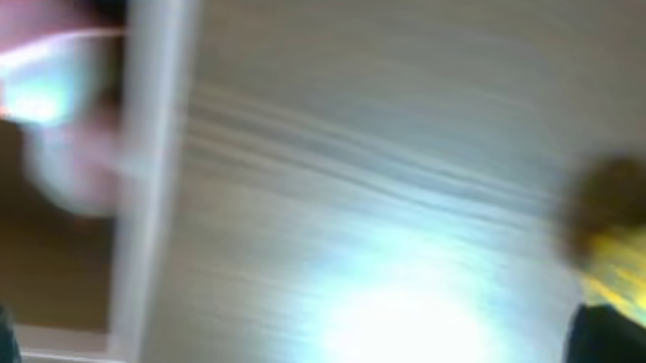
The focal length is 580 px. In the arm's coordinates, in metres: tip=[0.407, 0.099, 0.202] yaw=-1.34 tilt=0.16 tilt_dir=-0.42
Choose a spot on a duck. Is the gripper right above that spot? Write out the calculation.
Duck: at (34, 58)
Where the gripper would land: (260, 71)
Gap right in the picture ≈ -0.088 m
Gap up in the picture ≈ 0.019 m
Picture right, in the arm's axes = (cos(yaw), sin(yaw)) = (cos(-1.34), sin(-1.34)) = (0.229, -0.973)
Picture up, in the arm's axes = (-sin(yaw), cos(yaw)) = (0.973, 0.229)
Move = gap right × picture right + gap up × picture up = -0.088 × (0.229, -0.973) + 0.019 × (0.973, 0.229) = (-0.002, 0.090) m
New position = tip + move = (0.407, 0.099) + (-0.002, 0.090) = (0.405, 0.189) m
Distance to move = √((-0.002)² + 0.090²) = 0.090 m
Lined up (within 0.02 m)? 0.090 ≥ 0.02, so no
